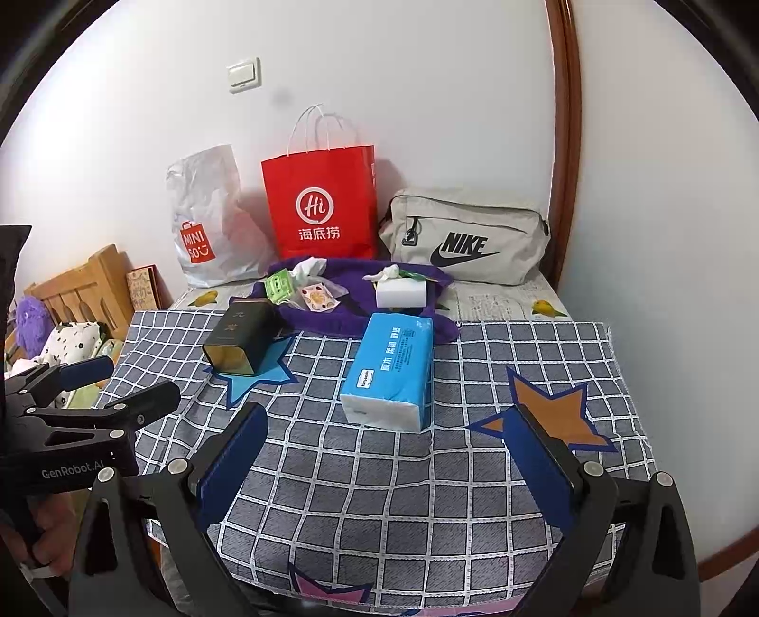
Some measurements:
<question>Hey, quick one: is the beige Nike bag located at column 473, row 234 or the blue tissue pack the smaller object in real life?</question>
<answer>The blue tissue pack.</answer>
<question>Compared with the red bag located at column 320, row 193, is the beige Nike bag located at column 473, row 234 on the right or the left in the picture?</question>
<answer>Right.</answer>
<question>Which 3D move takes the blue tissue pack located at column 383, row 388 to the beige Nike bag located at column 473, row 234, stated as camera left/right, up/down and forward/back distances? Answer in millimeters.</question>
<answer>180 millimeters to the right, 251 millimeters up and 251 millimeters forward.</answer>
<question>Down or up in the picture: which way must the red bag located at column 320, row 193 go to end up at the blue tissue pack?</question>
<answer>Down.</answer>
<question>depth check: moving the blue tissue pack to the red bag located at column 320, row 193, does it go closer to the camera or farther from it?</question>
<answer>Farther.</answer>
